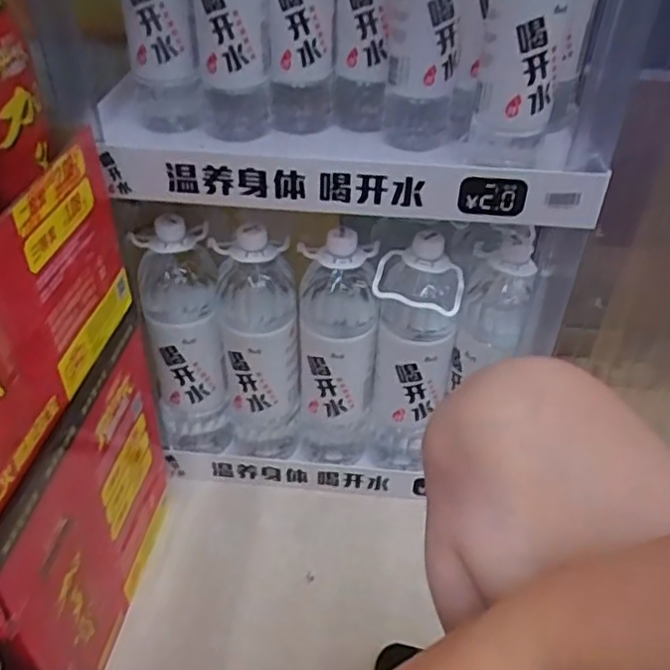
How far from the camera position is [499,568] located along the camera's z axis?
0.36 meters

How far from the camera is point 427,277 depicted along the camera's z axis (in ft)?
2.29

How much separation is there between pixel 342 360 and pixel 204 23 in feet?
1.19

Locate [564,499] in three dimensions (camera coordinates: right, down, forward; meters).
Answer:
(0.121, 0.087, 0.348)

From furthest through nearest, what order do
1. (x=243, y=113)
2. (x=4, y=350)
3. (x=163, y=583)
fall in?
(x=163, y=583), (x=243, y=113), (x=4, y=350)

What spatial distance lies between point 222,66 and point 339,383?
357mm

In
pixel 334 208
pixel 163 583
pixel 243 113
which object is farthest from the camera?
pixel 163 583

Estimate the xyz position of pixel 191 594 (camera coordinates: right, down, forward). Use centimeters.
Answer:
(-16.0, 29.0, 73.6)

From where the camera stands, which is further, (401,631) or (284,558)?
(284,558)

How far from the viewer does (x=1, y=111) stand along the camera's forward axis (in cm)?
45.1

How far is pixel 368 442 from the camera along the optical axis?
35.21 inches

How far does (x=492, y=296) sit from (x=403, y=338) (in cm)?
10.6

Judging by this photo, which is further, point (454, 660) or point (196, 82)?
point (196, 82)

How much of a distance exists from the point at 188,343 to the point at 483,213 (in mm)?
355

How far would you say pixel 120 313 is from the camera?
1.975 ft

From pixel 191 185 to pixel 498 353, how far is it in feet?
1.21

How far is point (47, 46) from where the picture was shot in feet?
1.79

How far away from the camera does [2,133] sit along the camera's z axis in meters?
0.45

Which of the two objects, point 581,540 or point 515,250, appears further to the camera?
point 515,250

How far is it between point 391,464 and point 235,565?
0.24 m

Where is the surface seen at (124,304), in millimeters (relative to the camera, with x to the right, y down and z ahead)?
(-196, -28, 614)

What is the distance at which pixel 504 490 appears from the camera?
0.35 metres

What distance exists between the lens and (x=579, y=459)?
363 millimetres
